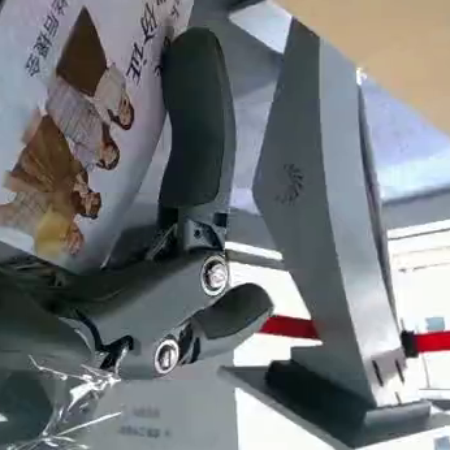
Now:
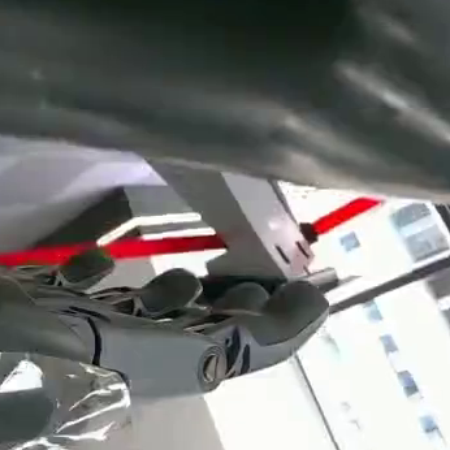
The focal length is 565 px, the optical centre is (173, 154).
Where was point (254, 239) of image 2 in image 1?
[351, 343]
